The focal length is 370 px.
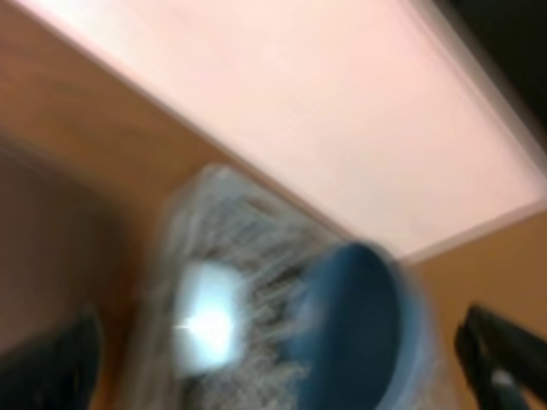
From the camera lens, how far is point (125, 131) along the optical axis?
1.734 feet

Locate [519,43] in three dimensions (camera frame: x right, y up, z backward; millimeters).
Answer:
(344, 226, -512)

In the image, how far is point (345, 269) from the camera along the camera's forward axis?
46.3 cm

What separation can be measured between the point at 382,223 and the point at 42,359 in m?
0.767

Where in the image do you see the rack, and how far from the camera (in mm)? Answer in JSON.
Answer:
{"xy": [231, 284], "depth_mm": 385}

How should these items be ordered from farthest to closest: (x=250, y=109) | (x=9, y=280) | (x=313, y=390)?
(x=250, y=109)
(x=313, y=390)
(x=9, y=280)

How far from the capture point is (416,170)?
0.673 meters

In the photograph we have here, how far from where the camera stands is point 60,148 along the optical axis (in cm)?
44.8

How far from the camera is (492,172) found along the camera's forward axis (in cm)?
66.4

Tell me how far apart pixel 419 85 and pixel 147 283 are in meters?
0.473

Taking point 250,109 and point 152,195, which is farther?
point 250,109

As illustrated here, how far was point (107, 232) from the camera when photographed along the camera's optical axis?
0.437m

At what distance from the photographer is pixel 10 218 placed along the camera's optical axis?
37.5 cm

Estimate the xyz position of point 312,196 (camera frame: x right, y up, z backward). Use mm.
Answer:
(79, 17, -742)

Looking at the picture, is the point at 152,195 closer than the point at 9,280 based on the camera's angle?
No

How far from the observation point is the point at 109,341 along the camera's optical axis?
38.4 cm

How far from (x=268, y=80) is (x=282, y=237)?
0.242 meters

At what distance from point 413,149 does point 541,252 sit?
310 millimetres
